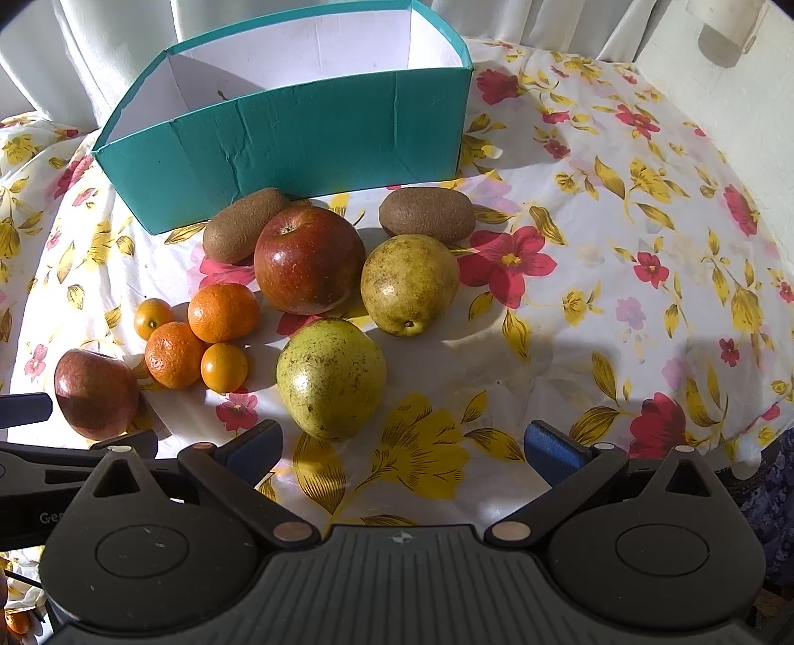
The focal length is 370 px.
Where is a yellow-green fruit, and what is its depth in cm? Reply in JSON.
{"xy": [332, 368], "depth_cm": 17.1}
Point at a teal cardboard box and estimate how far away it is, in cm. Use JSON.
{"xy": [326, 99], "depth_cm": 19.6}
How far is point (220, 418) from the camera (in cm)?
21.1
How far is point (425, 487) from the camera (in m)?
0.199
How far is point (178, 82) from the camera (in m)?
0.292
